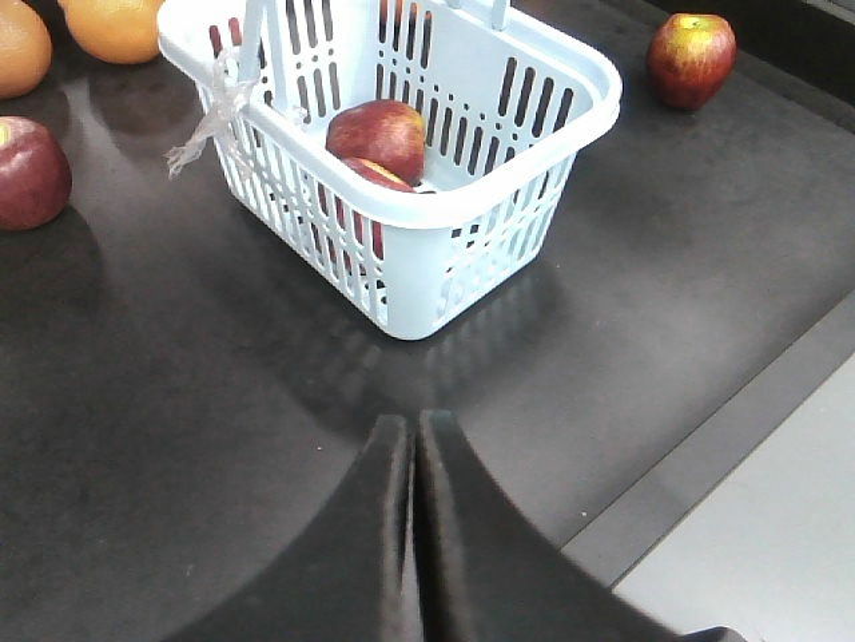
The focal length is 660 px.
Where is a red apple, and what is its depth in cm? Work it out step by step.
Position in the image: (381, 133)
Edges: (335, 116), (424, 150)
Apparent span = √((424 − 335)² + (150 − 116)²) = 95 px
True span ≈ 7.4 cm
Depth = focal length × true span ÷ apparent span = 660 × 7.4 ÷ 95 = 51.4 cm
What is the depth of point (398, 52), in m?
0.525
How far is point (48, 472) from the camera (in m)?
0.379
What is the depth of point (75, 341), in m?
0.439
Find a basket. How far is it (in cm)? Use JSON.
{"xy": [512, 94], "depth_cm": 45.9}
